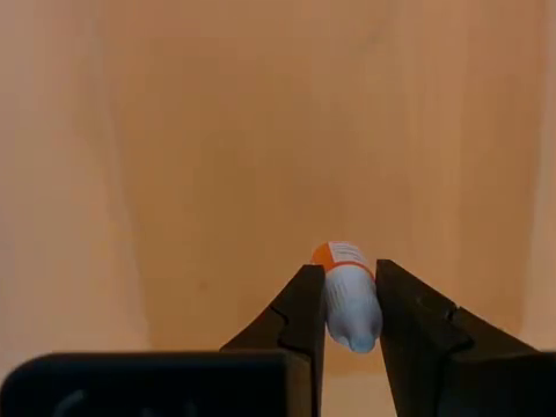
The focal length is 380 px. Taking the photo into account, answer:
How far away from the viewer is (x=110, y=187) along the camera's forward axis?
0.148m

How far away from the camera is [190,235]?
15.1 cm

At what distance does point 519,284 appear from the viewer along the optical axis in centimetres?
14.9

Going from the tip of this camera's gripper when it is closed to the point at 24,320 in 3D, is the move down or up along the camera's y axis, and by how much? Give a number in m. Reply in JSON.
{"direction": "down", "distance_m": 0.028}

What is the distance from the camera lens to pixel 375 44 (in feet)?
0.425

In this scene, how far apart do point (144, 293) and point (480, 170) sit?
14.3 cm

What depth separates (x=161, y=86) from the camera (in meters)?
0.138

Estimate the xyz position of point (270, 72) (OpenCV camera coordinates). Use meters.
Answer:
(-0.002, -0.049, 0.134)

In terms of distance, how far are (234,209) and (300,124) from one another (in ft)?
0.135

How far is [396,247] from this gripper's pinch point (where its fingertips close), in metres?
0.048

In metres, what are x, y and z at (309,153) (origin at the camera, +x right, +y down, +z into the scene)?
(0.012, -0.021, 0.140)

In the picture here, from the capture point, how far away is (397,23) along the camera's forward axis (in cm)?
12.7

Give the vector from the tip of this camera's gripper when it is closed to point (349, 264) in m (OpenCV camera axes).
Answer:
(-0.002, -0.004, -0.011)

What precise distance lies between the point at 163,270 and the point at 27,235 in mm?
54

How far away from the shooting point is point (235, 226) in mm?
149

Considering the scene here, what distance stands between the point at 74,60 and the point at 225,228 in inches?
3.12

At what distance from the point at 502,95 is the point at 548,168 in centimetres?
3.5

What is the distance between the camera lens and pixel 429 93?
132 mm

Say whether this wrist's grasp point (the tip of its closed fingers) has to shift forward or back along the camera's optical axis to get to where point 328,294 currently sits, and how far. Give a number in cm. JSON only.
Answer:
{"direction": "back", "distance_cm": 1.9}

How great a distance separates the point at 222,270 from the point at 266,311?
8.5cm

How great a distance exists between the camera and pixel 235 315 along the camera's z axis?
158 mm

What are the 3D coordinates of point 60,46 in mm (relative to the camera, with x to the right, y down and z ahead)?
(-75, -56, 136)

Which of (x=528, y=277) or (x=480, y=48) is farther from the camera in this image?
(x=528, y=277)
